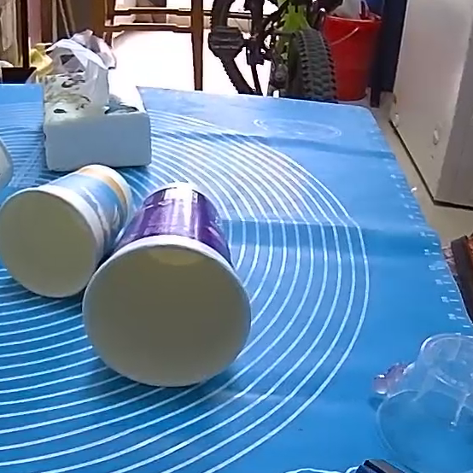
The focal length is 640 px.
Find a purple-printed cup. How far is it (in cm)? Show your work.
Location: (167, 306)
Edges: (84, 321), (232, 266)
Span in the image = sqrt((232 - 84)^2 + (321 - 266)^2) = 158 px
Actual span ≈ 7.8 cm
Depth = focal length * actual span / span in the image = 640 * 7.8 / 158 = 31.6 cm
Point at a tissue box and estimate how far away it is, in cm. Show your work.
Location: (77, 140)
Edges: (44, 124), (148, 117)
Span in the image = sqrt((148 - 44)^2 + (124 - 117)^2) = 104 px
Actual span ≈ 8.8 cm
Depth = focal length * actual span / span in the image = 640 * 8.8 / 104 = 54.2 cm
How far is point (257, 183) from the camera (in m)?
0.531
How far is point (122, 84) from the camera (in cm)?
55.1
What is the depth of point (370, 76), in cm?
204.7
